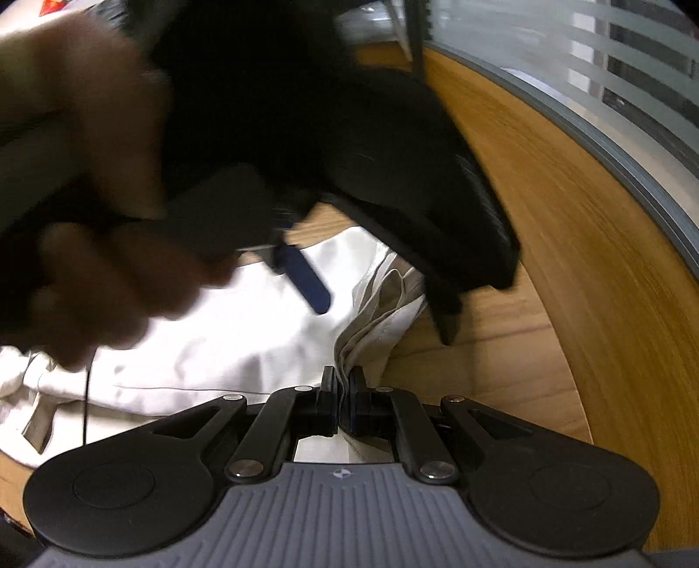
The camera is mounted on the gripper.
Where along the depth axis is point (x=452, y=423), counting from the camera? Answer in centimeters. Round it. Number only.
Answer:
8
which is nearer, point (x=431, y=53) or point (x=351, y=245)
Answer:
point (x=351, y=245)
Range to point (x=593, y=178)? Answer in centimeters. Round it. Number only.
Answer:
13
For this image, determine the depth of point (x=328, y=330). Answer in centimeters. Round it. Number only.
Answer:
23
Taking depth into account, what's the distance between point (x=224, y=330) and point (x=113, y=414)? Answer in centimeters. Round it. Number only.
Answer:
13
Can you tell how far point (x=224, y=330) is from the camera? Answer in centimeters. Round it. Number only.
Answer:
26
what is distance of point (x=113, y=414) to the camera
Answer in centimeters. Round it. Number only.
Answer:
22
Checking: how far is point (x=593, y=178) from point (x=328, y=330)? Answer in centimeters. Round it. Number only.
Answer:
20
